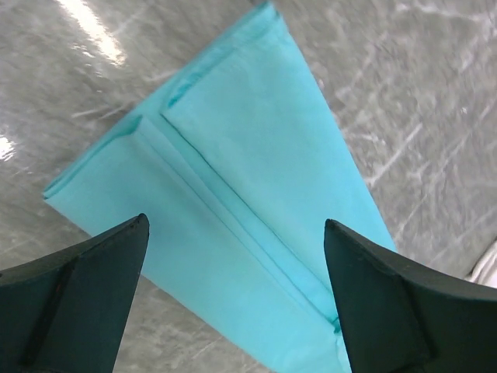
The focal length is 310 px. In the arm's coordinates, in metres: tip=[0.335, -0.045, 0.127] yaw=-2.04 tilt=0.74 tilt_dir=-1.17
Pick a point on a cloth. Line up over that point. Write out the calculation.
Cloth: pixel (234, 159)
Spot straight below the gripper: (171, 172)
Error right in the image ≈ 0.059 m
Error up in the image ≈ 0.002 m
Image right, in the arm's axes = (cos(yaw), sin(yaw)) = (cos(-2.04), sin(-2.04)) = (-0.452, -0.892)
Image up, in the arm's axes = (-sin(yaw), cos(yaw)) = (0.892, -0.452)
Move = error right × image right + error up × image up = 0.059 × (-0.452, -0.892) + 0.002 × (0.892, -0.452) = (-0.025, -0.054) m
Goal = tip + move = (0.335, -0.045) + (-0.025, -0.054) = (0.310, -0.099) m
Length of the move = √((-0.025)² + (-0.054)²) = 0.060 m
Lined up to begin with (within 0.02 m)? 0.060 ≥ 0.02, so no
